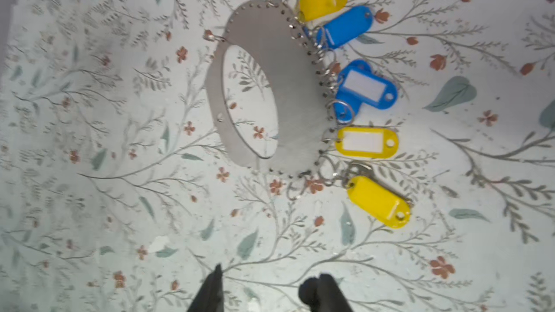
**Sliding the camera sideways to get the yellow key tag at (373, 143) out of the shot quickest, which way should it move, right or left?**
Left

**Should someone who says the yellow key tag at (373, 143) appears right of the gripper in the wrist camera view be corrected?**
No

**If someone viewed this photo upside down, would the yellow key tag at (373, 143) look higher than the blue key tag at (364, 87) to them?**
Yes

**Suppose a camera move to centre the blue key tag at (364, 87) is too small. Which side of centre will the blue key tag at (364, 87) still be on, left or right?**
Right

